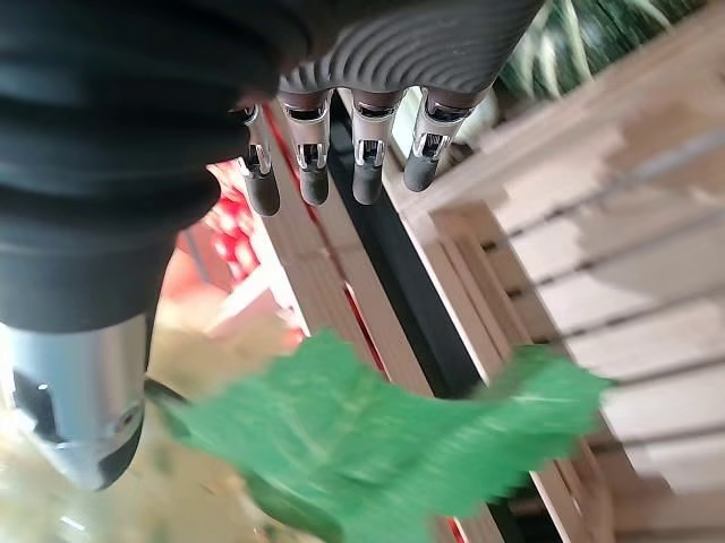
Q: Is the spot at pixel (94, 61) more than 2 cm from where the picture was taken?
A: yes
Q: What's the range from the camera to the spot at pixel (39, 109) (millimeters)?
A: 41
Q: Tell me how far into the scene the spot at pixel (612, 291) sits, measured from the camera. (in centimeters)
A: 42.4
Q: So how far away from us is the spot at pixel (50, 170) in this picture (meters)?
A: 0.044
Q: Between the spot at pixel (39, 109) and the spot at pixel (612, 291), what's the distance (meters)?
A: 0.520
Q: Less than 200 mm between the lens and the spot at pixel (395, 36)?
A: yes
